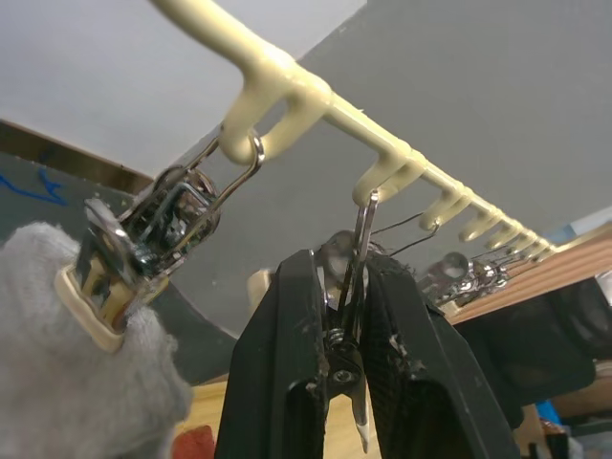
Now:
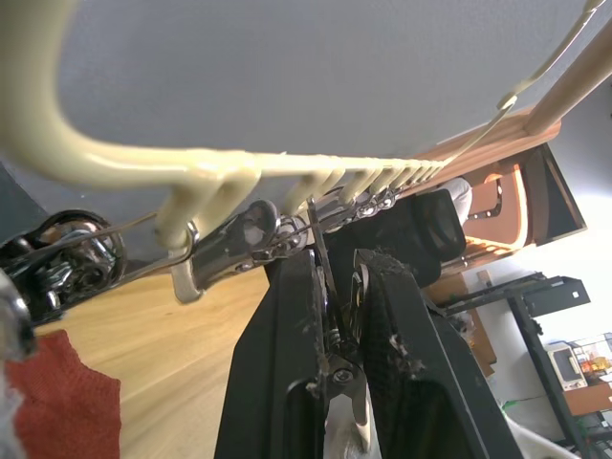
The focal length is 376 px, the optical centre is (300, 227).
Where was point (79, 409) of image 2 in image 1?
out of view
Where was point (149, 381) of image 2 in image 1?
out of view
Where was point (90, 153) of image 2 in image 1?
moved
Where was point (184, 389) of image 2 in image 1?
out of view
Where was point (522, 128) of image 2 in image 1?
out of view
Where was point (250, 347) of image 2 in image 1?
on the gripper
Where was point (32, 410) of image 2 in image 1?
out of view
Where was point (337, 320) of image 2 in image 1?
on the gripper
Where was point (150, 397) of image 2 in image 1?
out of view
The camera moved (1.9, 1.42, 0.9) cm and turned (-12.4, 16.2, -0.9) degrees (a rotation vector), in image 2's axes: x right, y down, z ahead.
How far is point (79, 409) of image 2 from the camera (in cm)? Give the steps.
Same point in image 1: out of view, so can't triangulate
Depth by eye: about 25.9 cm
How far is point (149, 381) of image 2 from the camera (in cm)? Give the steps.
Same point in image 1: out of view, so can't triangulate
Depth by eye: about 32.6 cm
